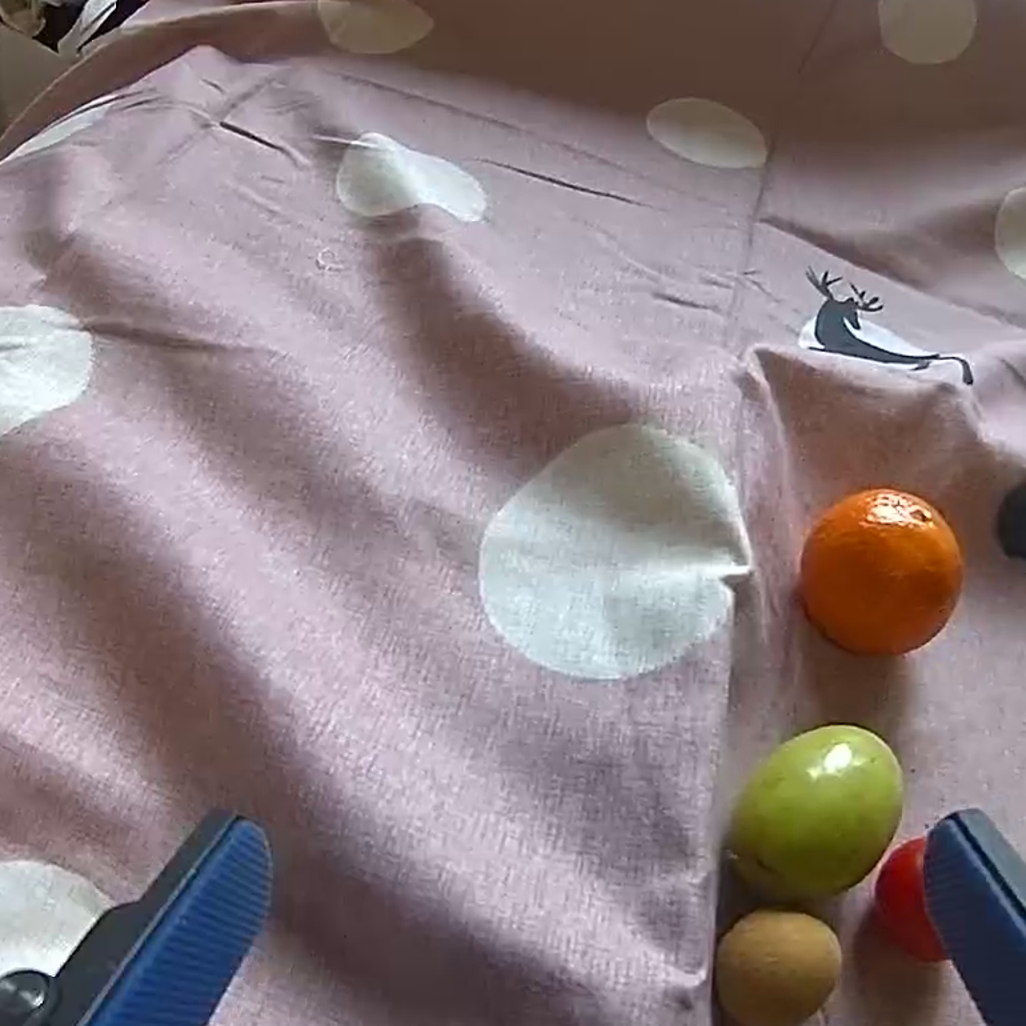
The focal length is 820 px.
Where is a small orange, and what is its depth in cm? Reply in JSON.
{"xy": [881, 570], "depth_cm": 20.6}
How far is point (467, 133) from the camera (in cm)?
33.4
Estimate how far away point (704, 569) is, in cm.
19.0
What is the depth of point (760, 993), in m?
0.151
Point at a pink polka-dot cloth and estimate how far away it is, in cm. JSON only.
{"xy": [348, 439], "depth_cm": 21.1}
